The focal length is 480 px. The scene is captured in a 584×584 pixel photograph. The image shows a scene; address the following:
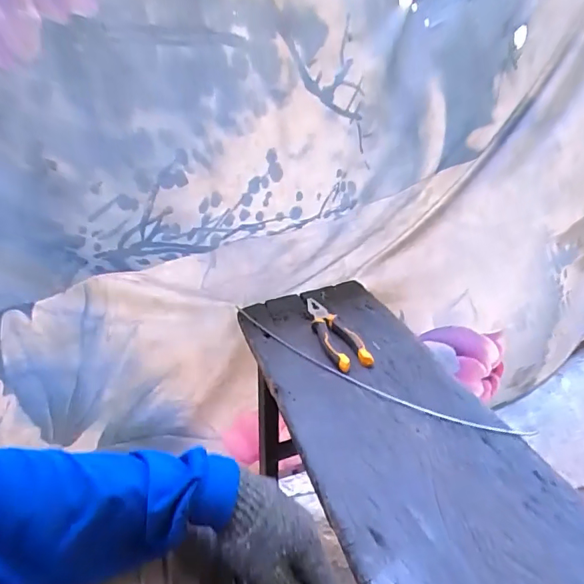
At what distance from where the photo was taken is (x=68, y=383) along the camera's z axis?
0.69 metres

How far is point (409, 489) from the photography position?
0.53m

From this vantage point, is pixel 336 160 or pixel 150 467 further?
pixel 336 160

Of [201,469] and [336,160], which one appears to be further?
[336,160]

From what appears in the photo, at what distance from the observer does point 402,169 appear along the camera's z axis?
829mm

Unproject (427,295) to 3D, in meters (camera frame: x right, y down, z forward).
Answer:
(0.276, 0.006, 0.971)

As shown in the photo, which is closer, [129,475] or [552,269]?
[129,475]

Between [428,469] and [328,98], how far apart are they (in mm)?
506

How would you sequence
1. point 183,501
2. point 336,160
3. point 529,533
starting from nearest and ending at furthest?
point 183,501 → point 529,533 → point 336,160

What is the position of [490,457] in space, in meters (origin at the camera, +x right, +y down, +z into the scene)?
(0.232, 0.193, 0.555)

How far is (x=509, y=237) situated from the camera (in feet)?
3.00

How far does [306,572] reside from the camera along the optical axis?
0.40 metres

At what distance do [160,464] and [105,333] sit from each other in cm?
34.7

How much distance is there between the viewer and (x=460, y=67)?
797mm

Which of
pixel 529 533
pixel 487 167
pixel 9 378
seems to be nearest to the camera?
pixel 529 533

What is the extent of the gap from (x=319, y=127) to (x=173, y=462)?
0.51m

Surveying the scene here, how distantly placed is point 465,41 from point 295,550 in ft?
2.59

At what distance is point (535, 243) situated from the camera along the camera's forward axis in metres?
0.93

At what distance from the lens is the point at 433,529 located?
1.607ft

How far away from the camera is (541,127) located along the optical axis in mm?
892

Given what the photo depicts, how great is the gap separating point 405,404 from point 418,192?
16.28 inches

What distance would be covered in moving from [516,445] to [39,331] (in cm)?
61.3

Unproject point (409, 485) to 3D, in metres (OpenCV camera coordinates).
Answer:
(0.132, 0.216, 0.532)
